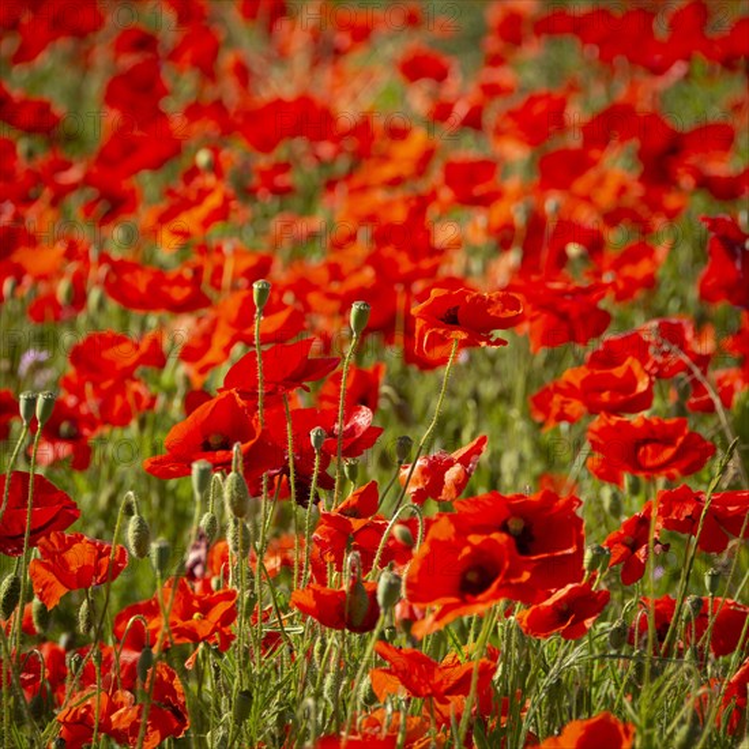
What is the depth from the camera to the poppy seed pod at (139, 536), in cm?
374.5
